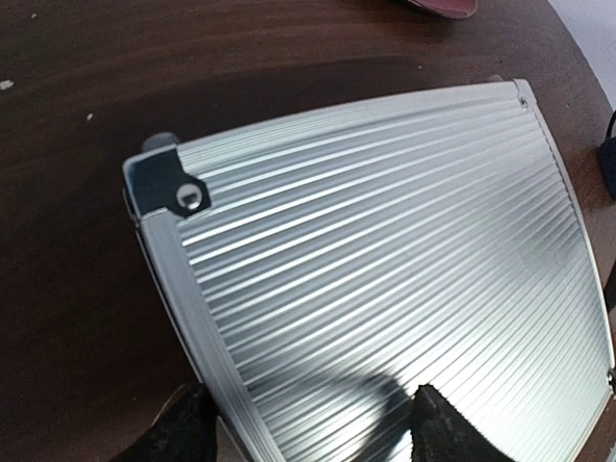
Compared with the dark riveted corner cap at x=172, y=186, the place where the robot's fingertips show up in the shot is lower.
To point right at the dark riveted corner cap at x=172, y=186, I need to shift 3.5cm to the left and 6.1cm up.
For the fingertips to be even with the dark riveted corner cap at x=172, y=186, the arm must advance 1.4cm.
